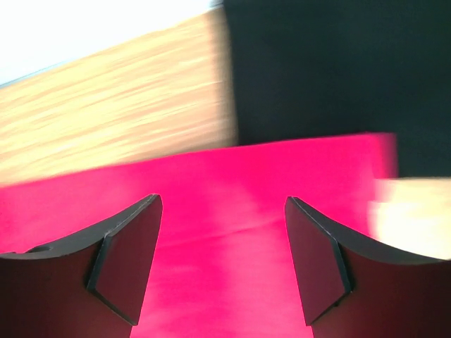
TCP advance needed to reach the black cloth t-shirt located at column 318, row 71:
158 mm.
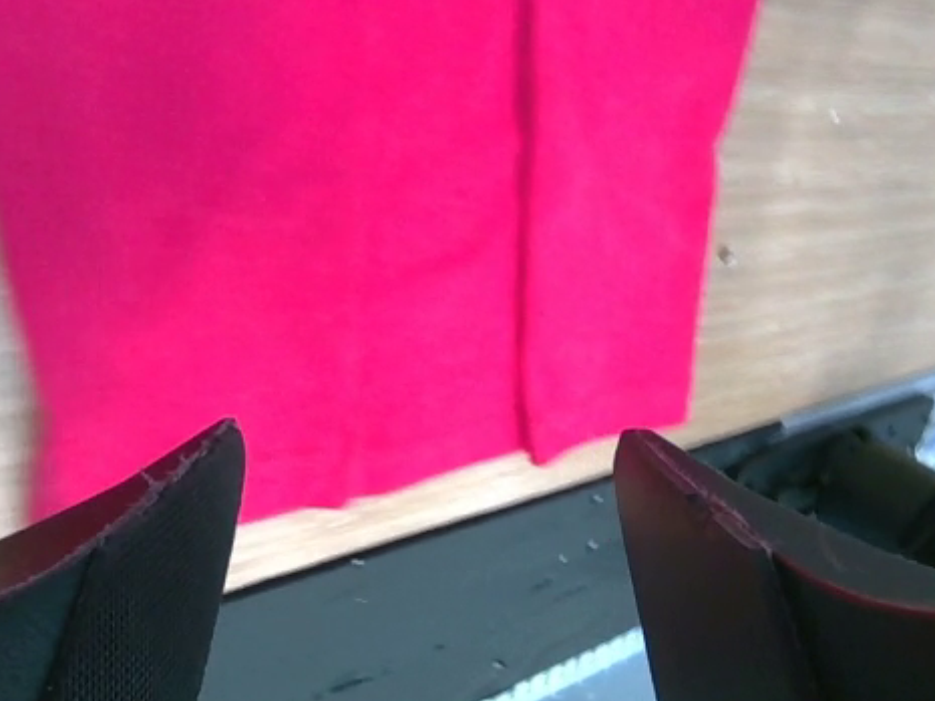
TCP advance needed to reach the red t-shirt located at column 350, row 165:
105 mm.
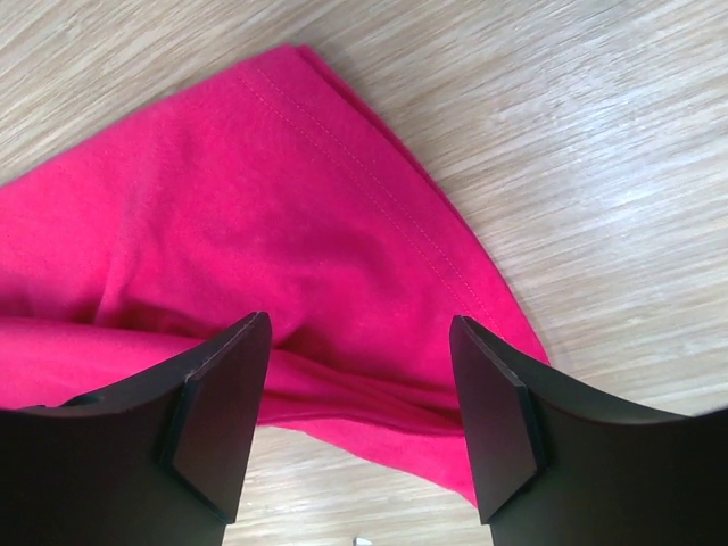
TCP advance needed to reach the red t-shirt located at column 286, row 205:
55 mm.
